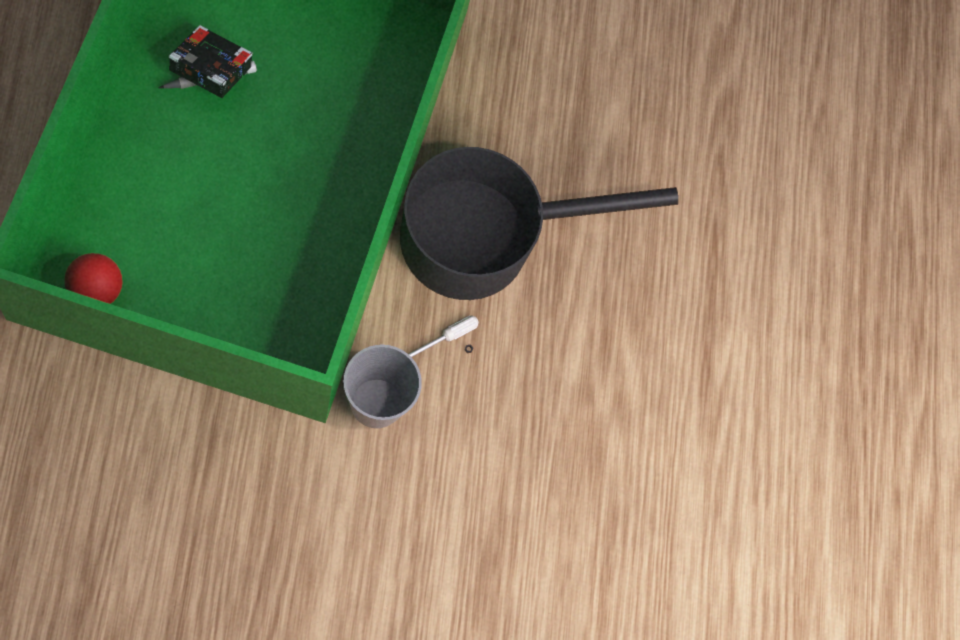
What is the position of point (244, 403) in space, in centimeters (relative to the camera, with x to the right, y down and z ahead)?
(-28.3, 10.0, 175.3)

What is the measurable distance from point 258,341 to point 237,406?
0.277ft

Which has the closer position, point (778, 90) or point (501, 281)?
point (501, 281)

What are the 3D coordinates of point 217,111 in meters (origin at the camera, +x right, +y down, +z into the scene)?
(-0.335, -0.266, 1.862)

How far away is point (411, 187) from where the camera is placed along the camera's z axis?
1.774m

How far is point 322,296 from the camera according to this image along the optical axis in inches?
71.08

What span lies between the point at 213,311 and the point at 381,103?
356 millimetres

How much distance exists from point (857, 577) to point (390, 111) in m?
0.832

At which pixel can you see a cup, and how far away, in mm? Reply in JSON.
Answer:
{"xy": [381, 385], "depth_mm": 1780}

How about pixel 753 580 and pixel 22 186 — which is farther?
pixel 753 580

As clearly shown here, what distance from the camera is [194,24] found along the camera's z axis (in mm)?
1895

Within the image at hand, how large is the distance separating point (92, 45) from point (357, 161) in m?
0.361

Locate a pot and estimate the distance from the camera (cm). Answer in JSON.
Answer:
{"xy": [487, 220], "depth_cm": 186.7}

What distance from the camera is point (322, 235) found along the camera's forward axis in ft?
6.005

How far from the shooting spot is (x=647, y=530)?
1775 mm

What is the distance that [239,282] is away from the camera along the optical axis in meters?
1.796

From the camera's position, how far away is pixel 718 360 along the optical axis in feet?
6.092

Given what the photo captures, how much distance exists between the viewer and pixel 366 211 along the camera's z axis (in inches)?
72.78

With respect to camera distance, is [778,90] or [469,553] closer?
[469,553]
